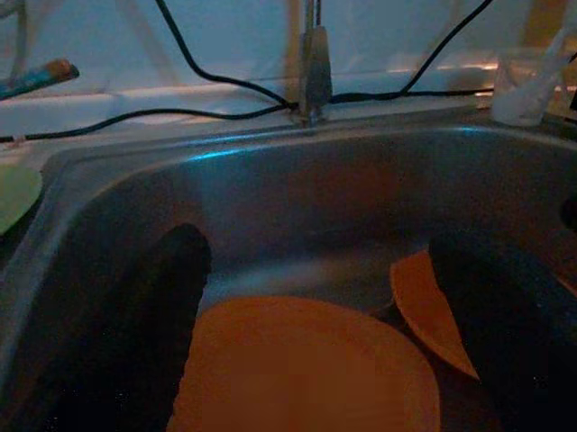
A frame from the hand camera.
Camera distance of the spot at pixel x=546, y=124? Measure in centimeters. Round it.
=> Roughly 41 cm.
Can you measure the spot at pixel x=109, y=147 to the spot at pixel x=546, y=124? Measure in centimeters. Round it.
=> Roughly 47 cm.
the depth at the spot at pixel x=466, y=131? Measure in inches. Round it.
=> Roughly 16 in.
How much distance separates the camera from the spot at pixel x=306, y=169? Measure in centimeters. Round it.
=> Roughly 39 cm.
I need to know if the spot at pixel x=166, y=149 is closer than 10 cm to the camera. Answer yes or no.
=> No.
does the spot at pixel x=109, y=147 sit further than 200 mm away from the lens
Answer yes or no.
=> Yes.
